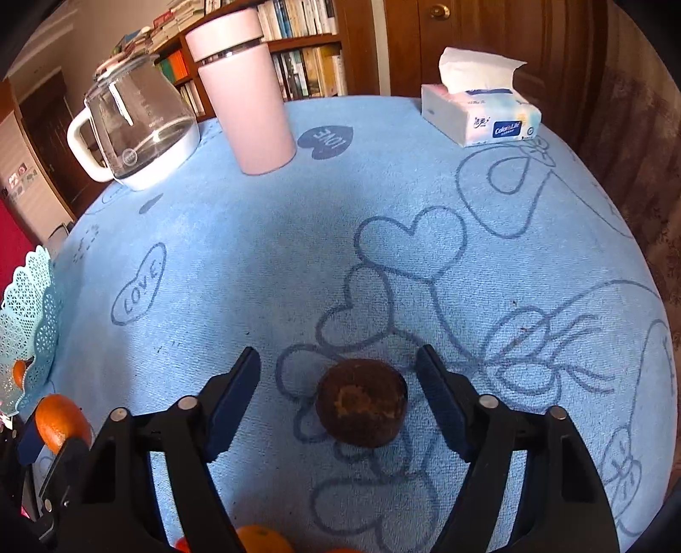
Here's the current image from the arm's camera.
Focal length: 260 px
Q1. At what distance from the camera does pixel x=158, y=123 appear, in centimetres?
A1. 23

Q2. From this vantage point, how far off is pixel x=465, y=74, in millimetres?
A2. 188

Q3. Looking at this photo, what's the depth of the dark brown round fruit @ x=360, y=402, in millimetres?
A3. 98

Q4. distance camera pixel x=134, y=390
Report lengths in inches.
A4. 5

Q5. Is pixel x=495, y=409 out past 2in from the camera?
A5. yes

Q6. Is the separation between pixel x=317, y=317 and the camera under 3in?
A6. no

